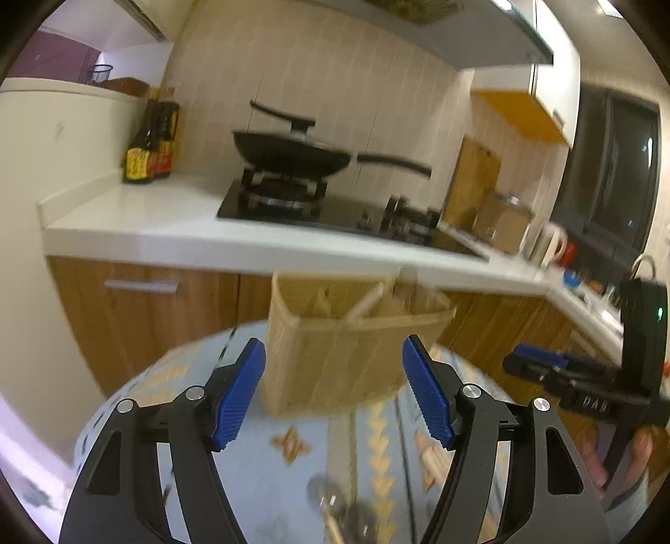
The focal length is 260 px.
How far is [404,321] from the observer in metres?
0.22

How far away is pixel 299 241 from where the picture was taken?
1.337 ft

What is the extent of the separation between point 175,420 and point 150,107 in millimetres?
773

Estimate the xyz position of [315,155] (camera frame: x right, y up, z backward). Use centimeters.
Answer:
(-4.0, 26.1, -50.6)

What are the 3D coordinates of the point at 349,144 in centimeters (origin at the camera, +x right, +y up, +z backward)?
(5.7, 50.5, -88.8)

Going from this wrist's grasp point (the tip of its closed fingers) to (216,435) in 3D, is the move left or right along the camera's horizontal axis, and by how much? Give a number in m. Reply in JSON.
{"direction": "left", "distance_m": 0.035}

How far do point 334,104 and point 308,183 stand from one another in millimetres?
395

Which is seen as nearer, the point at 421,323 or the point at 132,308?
the point at 421,323

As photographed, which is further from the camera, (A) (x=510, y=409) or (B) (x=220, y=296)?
(B) (x=220, y=296)

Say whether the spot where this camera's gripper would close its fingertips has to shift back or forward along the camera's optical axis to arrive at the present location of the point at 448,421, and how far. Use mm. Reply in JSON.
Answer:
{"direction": "back", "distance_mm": 64}

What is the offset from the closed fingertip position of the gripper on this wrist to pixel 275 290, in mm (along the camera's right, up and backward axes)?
(-48, 24, -75)

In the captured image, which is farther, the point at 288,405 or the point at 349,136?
the point at 349,136

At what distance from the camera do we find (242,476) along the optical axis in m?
0.17

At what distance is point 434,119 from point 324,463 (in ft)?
3.96

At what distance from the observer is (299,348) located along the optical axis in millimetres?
192

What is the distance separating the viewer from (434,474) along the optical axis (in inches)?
8.48

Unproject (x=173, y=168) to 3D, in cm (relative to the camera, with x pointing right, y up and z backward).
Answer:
(-57.3, 38.8, -72.8)

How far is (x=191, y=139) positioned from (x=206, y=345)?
77.6cm

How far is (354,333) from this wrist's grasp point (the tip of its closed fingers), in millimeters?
72

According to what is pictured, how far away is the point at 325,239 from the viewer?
443 millimetres

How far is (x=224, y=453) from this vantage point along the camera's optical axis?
18.9cm

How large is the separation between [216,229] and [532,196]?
4.968 feet

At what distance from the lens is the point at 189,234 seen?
0.33 meters

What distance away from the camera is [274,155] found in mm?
502

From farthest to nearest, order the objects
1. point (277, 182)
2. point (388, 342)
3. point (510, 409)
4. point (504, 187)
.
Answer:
1. point (504, 187)
2. point (277, 182)
3. point (388, 342)
4. point (510, 409)

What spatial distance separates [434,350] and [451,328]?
27.6cm

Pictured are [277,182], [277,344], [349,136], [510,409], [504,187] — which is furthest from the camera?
[504,187]
